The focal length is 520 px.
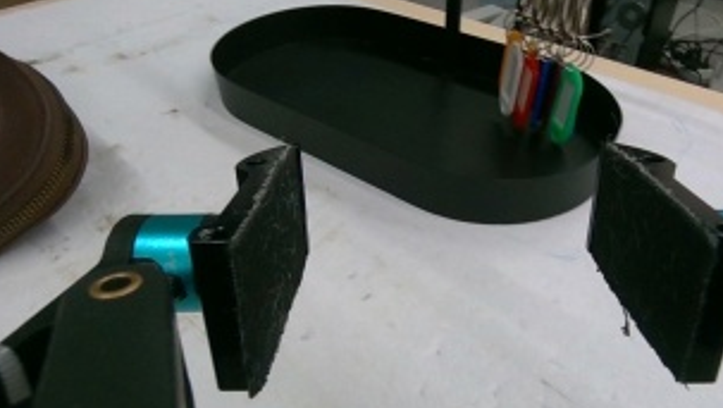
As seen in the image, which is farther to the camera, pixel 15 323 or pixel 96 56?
pixel 96 56

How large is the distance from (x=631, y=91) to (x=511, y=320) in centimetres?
24.0

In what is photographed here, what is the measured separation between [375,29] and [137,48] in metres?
0.207

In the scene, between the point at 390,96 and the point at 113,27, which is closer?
the point at 390,96

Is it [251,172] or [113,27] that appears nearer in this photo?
[251,172]

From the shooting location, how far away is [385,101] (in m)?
0.371

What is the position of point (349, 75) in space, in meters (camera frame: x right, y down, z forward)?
(-0.008, -0.099, 0.404)

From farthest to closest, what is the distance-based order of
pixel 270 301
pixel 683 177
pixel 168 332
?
pixel 683 177 → pixel 270 301 → pixel 168 332

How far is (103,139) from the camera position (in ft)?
1.159

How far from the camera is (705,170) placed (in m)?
0.290

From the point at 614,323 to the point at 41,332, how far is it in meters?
0.210

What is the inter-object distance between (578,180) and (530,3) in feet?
0.333

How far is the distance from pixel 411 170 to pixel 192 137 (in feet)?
0.527

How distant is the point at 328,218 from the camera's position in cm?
27.9

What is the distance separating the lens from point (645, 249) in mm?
87

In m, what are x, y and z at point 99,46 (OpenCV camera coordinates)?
(-0.228, -0.138, 0.475)

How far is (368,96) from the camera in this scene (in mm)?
376

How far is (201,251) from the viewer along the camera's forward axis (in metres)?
0.075

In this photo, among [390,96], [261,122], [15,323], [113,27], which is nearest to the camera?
[15,323]

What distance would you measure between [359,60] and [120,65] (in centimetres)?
19.5

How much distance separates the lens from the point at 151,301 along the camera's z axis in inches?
2.69

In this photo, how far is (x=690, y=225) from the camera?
0.241 ft

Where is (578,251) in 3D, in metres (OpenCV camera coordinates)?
(0.107, 0.024, 0.247)
